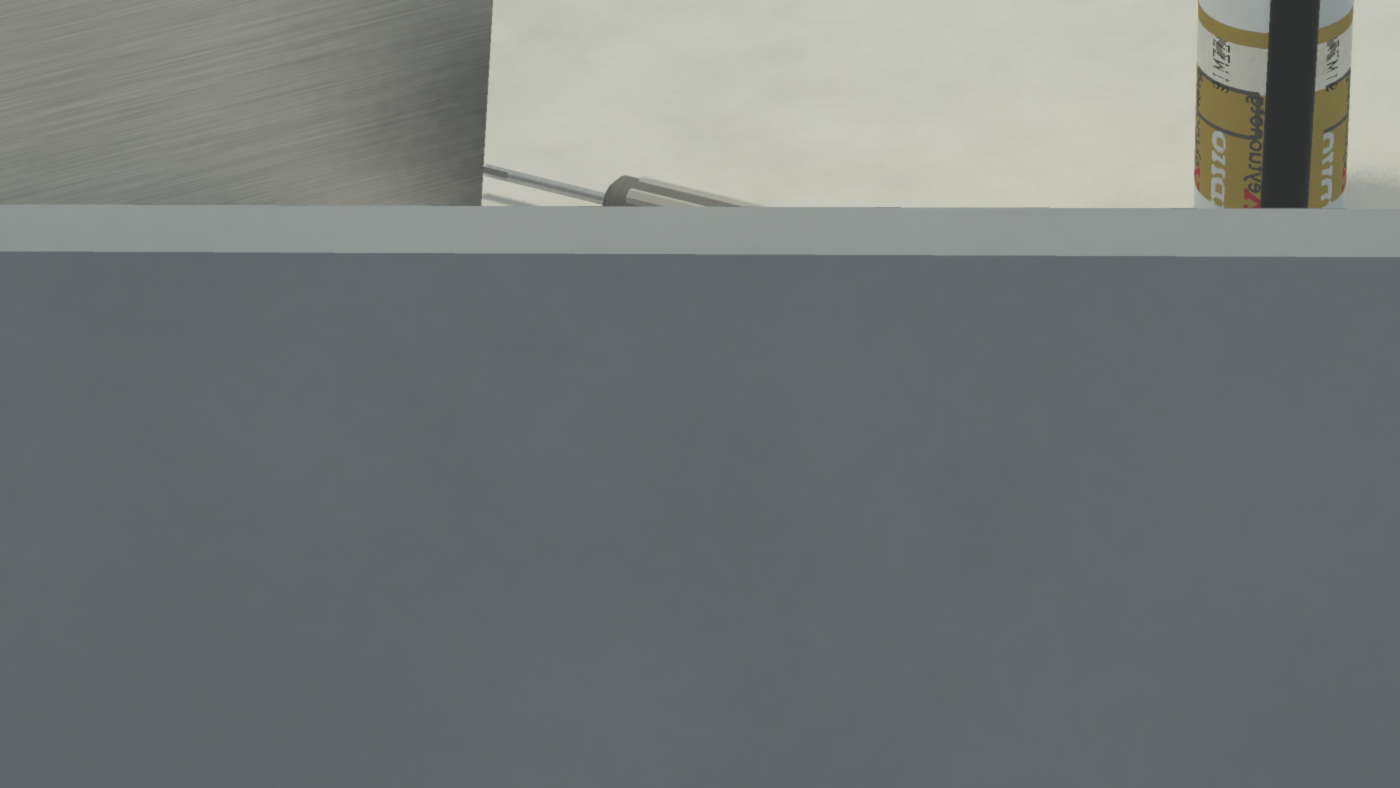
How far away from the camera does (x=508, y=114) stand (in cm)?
162.3

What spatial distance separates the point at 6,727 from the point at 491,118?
2.135 feet

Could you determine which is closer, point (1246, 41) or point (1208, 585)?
point (1208, 585)

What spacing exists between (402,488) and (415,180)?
45.1cm

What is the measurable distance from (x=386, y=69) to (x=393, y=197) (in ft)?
0.17

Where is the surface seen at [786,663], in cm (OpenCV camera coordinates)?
(1.8, 5.6, 97.4)

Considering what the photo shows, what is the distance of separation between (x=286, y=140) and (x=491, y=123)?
0.26 m

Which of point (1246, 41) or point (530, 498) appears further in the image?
point (1246, 41)

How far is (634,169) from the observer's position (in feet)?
5.20

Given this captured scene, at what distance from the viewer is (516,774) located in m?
0.99

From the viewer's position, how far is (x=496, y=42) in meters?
1.67

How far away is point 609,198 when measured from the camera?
1534mm

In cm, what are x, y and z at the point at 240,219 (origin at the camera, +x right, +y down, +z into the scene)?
(-9.3, -3.5, 94.5)

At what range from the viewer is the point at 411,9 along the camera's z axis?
1.35 meters

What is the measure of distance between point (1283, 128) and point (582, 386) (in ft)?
0.81

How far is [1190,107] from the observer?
1.61m

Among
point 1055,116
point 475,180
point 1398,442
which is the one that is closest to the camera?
point 1398,442

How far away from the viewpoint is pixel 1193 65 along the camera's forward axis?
1638mm

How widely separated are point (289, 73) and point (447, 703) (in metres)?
0.40

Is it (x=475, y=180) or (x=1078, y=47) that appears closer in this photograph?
(x=475, y=180)

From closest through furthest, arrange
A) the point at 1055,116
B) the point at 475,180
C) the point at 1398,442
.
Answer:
the point at 1398,442 → the point at 475,180 → the point at 1055,116

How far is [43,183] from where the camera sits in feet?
4.38

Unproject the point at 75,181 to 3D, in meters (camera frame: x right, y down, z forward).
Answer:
(-0.180, -0.061, 1.340)
